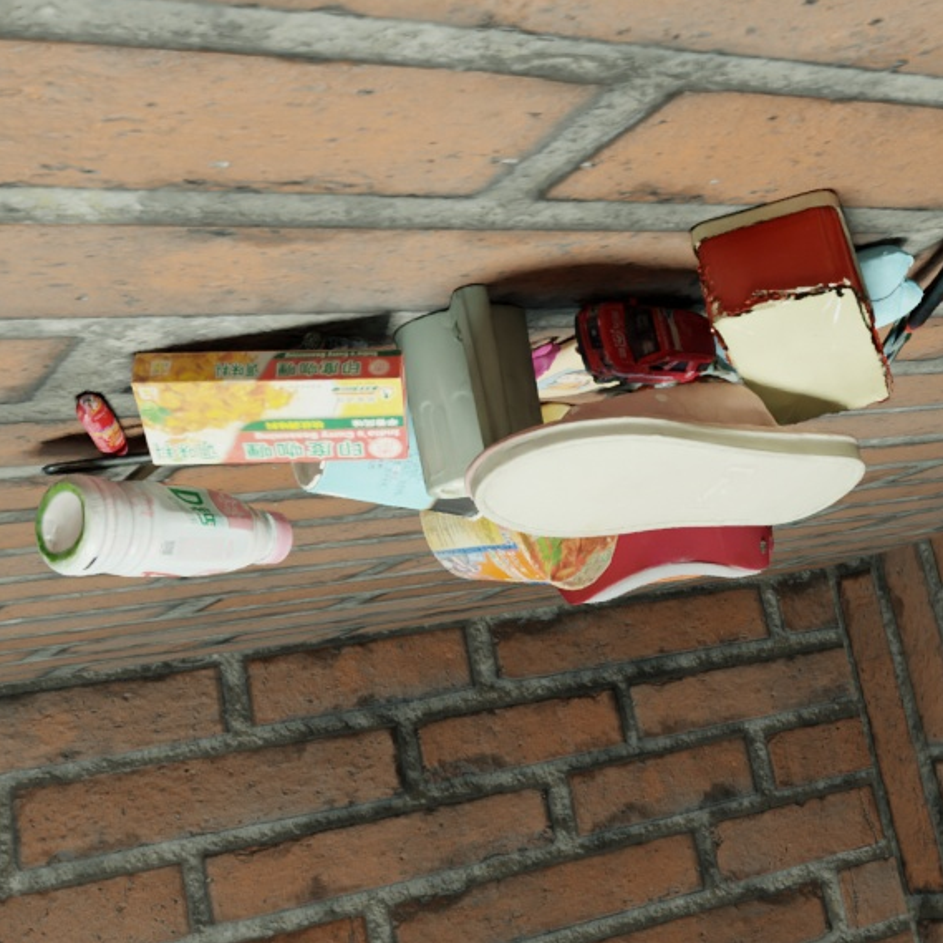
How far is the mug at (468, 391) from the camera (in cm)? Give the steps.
Endpoints: (431, 312), (466, 498)
Physical span ≈ 11.4 cm
Span in the image = sqrt((466 - 431)^2 + (498 - 312)^2) = 189 px
Focal length ≈ 1520 px
Distance from the camera = focal length * physical span / span in the image = 1520 * 11.4 / 189 = 91.7 cm
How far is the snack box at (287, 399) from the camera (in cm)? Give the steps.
Endpoints: (137, 409), (407, 402)
Physical span ≈ 16.0 cm
Span in the image = sqrt((407 - 137)^2 + (409 - 402)^2) = 270 px
Distance from the camera = focal length * physical span / span in the image = 1520 * 16.0 / 270 = 90.1 cm
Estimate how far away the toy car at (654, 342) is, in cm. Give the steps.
Endpoints: (576, 342), (716, 342)
Physical span ≈ 9.0 cm
Span in the image = 716 - 576 = 140 px
Distance from the camera = focal length * physical span / span in the image = 1520 * 9.0 / 140 = 97.7 cm
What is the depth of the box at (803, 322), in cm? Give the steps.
Endpoints: (760, 206), (819, 416)
Physical span ≈ 12.7 cm
Span in the image = sqrt((819 - 760)^2 + (416 - 206)^2) = 218 px
Distance from the camera = focal length * physical span / span in the image = 1520 * 12.7 / 218 = 88.6 cm
